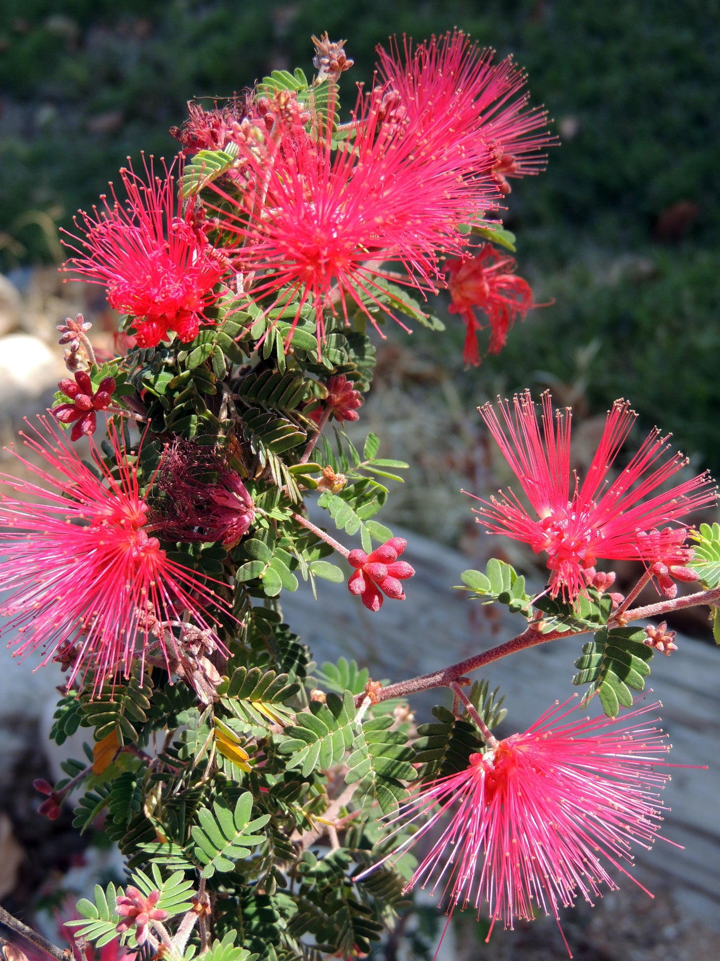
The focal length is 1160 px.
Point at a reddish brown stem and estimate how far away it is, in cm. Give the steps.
Position in the image: (463, 666)
Edges: (355, 704), (586, 632)
Apparent size = √((586 − 355)² + (704 − 632)²) = 242 px
Real size ≈ 3.7 cm
Depth = focal length × real size / apparent size = 1160 × 3.7 / 242 = 17.7 cm
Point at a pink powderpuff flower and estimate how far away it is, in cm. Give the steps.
Position in the image: (541, 814)
Edges: (371, 868), (668, 748)
Apparent size = √((668 − 371)² + (868 − 748)²) = 320 px
Real size ≈ 4.8 cm
Depth = focal length × real size / apparent size = 1160 × 4.8 / 320 = 17.4 cm
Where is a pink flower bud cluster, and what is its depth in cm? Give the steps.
Position in the image: (379, 573)
Edges: (361, 599), (403, 539)
Apparent size = √((403 − 361)² + (599 − 539)²) = 73 px
Real size ≈ 1.1 cm
Depth = focal length × real size / apparent size = 1160 × 1.1 / 73 = 17.5 cm
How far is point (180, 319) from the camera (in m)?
0.170
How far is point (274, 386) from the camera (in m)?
0.180
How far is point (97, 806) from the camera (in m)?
0.194
